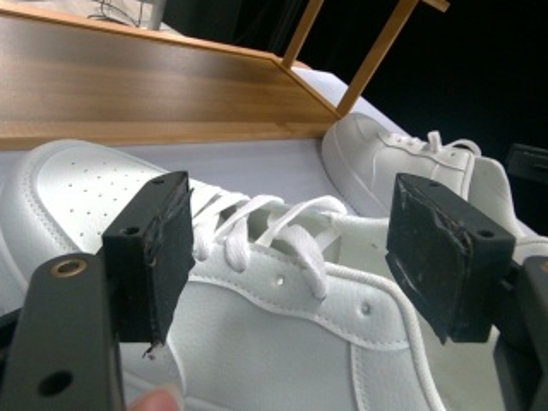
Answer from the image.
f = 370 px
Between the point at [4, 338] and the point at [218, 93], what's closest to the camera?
The point at [4, 338]
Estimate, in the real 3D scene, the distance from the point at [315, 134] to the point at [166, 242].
About 39.6 centimeters
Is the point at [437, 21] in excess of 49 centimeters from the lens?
Yes
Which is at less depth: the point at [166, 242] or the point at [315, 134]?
The point at [166, 242]
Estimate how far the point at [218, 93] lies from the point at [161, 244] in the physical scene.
About 37.7 centimeters
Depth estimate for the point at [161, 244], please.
About 8.0 centimeters
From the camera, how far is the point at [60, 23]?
About 38.5 centimeters
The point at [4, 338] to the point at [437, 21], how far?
About 142.3 centimeters
